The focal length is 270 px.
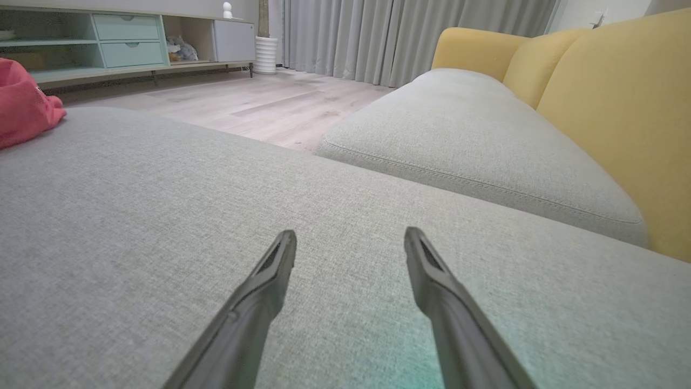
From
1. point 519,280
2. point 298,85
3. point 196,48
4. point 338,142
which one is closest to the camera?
point 519,280

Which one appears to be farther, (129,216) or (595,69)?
(595,69)

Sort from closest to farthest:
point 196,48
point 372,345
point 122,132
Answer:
point 372,345, point 122,132, point 196,48

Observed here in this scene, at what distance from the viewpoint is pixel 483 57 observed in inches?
84.93

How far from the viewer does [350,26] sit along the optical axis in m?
3.164

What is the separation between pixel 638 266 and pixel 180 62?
272.4 cm

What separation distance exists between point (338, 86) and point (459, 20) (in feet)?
4.814

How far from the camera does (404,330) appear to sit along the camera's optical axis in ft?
0.377

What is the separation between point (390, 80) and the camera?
3302 millimetres

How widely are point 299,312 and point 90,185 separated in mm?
183

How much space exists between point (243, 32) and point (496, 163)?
2.840 m

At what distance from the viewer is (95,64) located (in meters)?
1.575

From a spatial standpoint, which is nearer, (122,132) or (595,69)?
(122,132)

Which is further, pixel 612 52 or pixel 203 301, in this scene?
pixel 612 52

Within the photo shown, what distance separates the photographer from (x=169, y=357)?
0.315 ft

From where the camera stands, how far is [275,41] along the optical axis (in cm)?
288.2

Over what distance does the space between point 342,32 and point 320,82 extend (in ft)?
2.826

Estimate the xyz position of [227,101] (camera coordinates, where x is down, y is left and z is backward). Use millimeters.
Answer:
(-825, 850, -1900)

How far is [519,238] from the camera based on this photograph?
0.628 feet

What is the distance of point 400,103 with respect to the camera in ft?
2.161

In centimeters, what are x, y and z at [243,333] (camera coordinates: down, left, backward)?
(3.0, 2.6, -6.7)

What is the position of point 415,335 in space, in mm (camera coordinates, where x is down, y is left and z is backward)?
(51, -30, -114)

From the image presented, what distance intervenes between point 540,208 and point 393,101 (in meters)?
0.454
